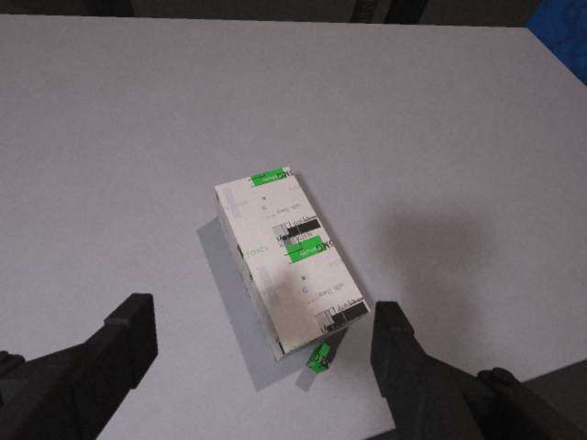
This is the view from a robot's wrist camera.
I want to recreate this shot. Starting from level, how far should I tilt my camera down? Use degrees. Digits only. 58
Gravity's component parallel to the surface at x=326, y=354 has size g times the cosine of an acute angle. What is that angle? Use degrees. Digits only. 89
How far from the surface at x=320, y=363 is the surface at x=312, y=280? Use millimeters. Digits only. 86
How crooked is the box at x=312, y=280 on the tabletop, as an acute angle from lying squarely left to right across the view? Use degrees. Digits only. 64
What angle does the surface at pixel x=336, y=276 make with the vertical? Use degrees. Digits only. 90
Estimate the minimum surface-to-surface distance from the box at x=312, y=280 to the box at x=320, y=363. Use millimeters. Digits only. 6
